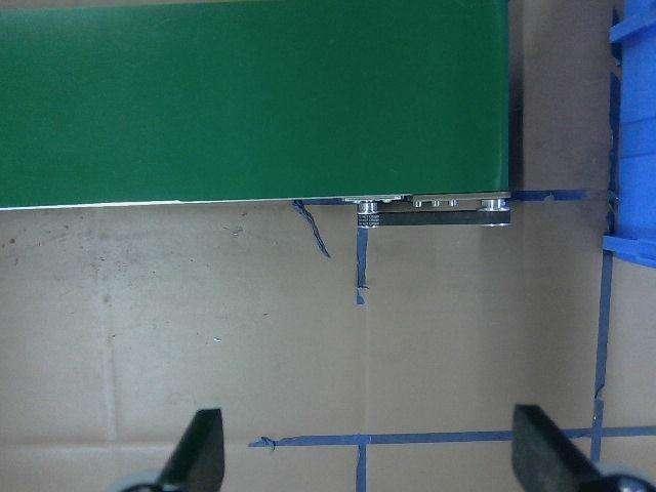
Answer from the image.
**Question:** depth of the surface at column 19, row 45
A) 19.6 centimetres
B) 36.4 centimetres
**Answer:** B

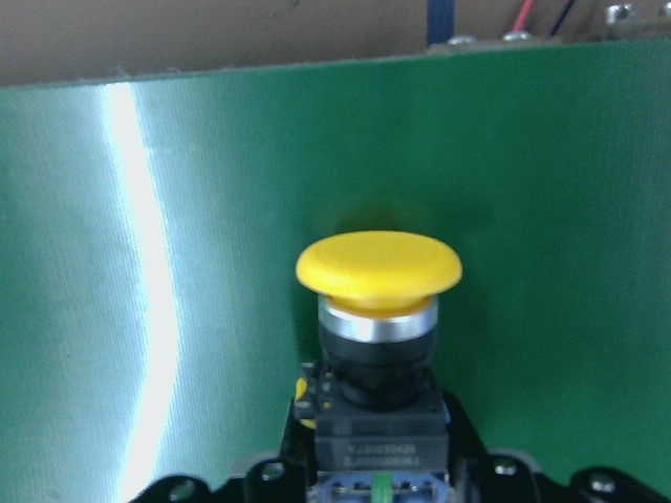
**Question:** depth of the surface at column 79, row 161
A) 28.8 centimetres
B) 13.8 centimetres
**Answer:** B

